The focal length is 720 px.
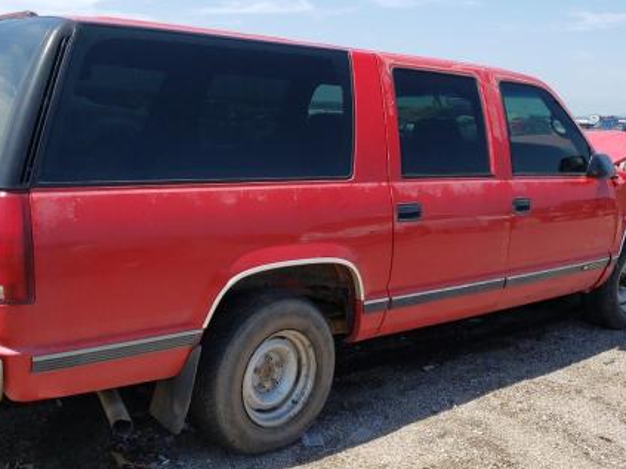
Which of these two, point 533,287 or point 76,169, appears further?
point 533,287

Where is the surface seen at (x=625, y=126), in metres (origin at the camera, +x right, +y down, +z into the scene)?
(6.68, -2.32, 16.05)

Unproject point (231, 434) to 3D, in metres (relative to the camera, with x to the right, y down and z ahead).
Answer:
(-0.39, 0.95, 3.43)

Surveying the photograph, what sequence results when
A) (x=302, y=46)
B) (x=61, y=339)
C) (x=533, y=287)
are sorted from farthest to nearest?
(x=533, y=287)
(x=302, y=46)
(x=61, y=339)

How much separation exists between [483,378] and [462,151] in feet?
5.07

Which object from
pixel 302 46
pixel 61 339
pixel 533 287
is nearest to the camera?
pixel 61 339

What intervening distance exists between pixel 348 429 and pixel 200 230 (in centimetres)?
157

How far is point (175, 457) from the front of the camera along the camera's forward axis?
3.50 m

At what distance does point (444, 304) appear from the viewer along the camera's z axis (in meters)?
4.33

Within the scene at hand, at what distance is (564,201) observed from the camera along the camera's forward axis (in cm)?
505

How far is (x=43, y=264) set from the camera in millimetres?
2595

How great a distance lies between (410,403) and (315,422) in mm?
672

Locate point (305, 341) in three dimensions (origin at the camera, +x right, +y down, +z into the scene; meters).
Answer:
(-0.04, 0.54, 3.68)

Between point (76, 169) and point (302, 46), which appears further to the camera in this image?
point (302, 46)

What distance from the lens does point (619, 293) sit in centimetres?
623

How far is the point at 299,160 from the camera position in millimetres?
3521

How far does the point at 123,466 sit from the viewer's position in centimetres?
335

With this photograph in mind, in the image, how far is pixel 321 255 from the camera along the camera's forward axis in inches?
138

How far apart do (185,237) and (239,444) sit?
44.8 inches

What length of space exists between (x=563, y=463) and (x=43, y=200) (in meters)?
2.87

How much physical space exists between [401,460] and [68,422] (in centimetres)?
172

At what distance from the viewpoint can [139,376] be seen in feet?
9.91

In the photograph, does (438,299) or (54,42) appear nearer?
(54,42)
